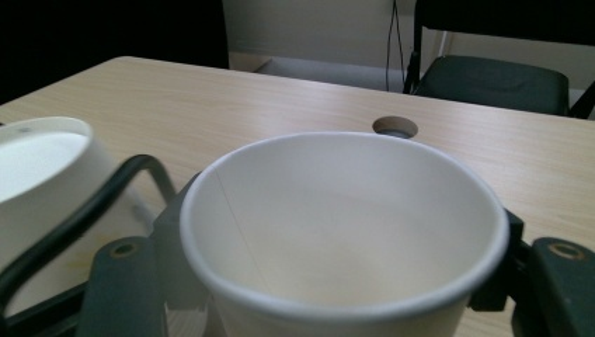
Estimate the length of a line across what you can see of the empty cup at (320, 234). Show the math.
Actual size ≈ 6.9 cm
Opposite edges: (180, 234), (508, 234)
Size in pixels = 508 − 180 = 328 px
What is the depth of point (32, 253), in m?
0.08
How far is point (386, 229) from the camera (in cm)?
10.0
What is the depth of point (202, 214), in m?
0.08
